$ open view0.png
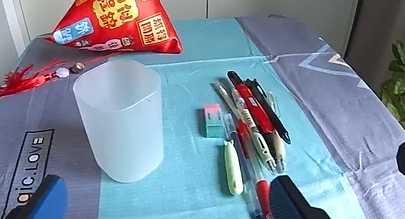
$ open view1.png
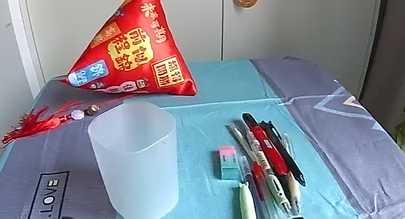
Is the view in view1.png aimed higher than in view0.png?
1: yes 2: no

1

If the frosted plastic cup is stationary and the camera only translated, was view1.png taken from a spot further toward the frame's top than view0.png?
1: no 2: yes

2

